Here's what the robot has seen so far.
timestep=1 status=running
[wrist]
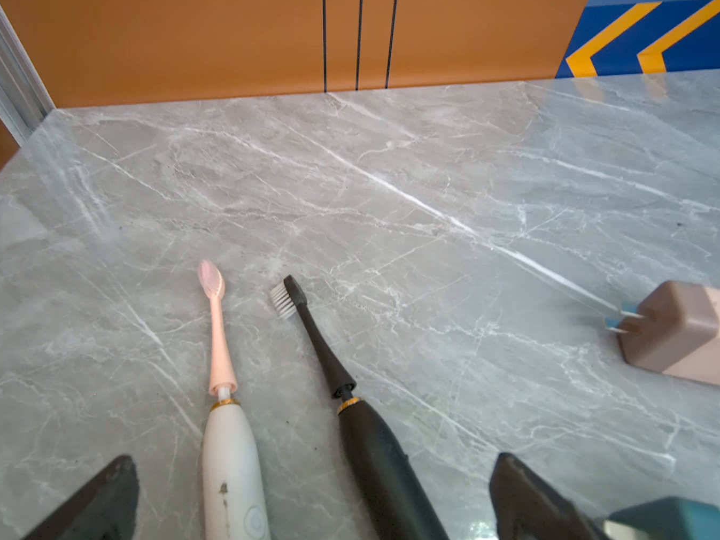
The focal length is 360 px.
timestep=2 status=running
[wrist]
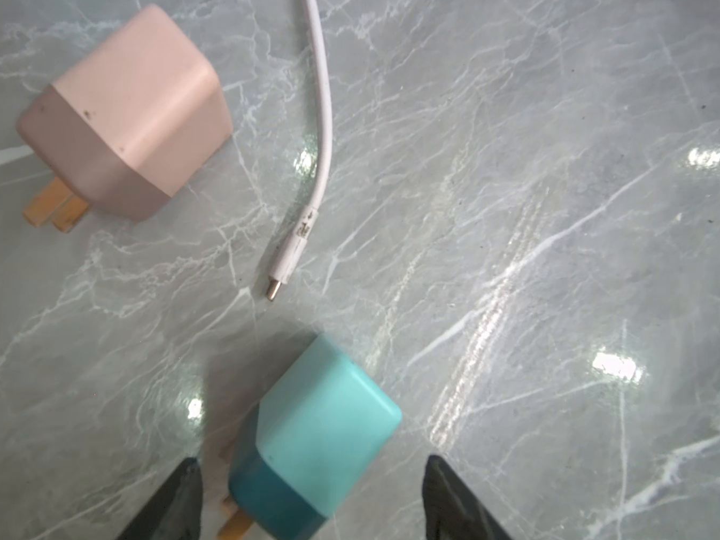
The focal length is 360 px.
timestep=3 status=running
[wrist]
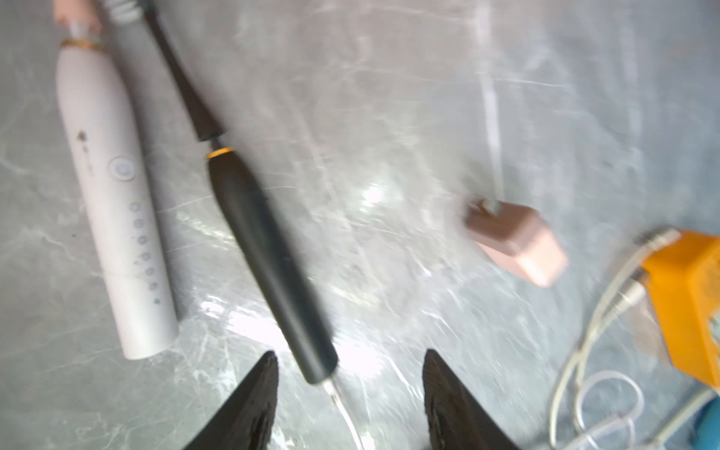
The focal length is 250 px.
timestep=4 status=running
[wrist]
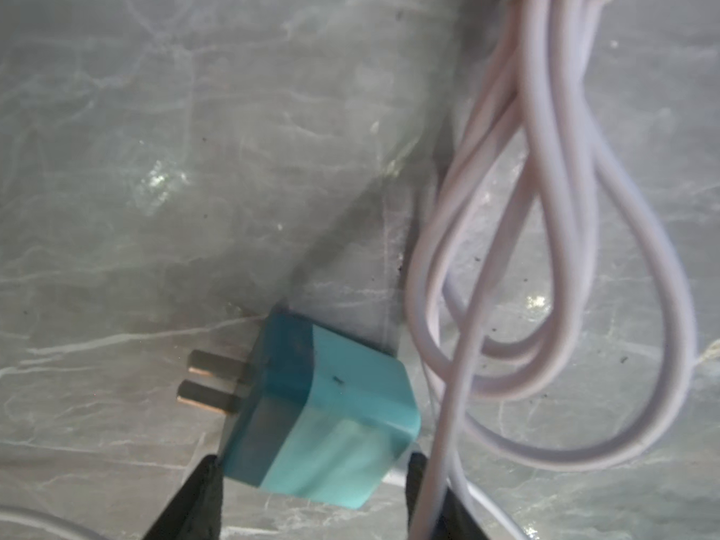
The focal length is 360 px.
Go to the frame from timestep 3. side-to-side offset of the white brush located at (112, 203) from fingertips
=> left: 0.109 metres
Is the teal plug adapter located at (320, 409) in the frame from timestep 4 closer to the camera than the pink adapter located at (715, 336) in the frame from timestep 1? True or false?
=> true
